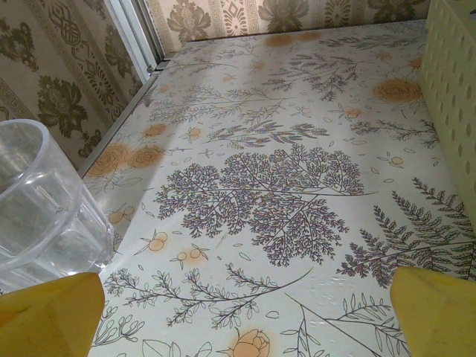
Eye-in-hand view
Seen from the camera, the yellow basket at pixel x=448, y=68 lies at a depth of 0.189 m.
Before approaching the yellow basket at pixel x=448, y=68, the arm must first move 0.135 m to the right and 0.055 m up.
